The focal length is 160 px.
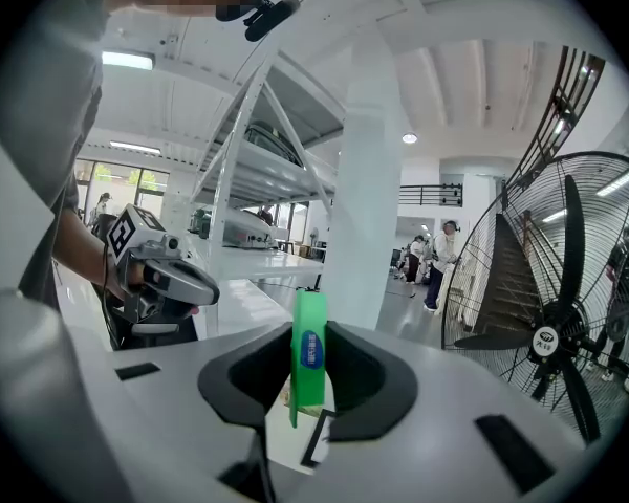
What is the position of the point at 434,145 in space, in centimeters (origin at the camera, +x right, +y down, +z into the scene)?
(372.9, -323.5, 361.3)

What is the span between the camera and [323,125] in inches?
33.37

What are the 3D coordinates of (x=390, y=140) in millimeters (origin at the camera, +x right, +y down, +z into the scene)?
(331, -474, 559)

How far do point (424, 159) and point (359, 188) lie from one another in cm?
571.8

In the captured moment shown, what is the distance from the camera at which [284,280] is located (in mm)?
3452

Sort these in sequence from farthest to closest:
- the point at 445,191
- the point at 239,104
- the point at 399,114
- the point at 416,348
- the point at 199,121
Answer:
the point at 445,191, the point at 199,121, the point at 239,104, the point at 399,114, the point at 416,348

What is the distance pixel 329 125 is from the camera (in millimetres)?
841

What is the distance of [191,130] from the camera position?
2388 mm

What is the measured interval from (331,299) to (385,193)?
504 millimetres

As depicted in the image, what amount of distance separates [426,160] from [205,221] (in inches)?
242.66

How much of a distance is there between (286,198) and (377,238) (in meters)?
0.84

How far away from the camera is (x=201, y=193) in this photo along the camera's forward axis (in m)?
1.22

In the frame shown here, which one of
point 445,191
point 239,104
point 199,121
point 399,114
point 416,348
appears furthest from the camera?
point 445,191

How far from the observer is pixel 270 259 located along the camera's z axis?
0.81m

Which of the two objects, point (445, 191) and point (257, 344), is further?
point (445, 191)

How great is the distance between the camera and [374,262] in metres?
0.62

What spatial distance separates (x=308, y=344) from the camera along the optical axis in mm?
93

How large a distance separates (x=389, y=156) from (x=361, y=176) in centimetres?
15.2

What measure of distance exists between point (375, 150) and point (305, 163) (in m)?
0.31

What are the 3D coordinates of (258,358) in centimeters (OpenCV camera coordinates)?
(-2.8, 5.5, 7.0)

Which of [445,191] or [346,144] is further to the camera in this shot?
[445,191]

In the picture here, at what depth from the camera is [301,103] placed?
673mm
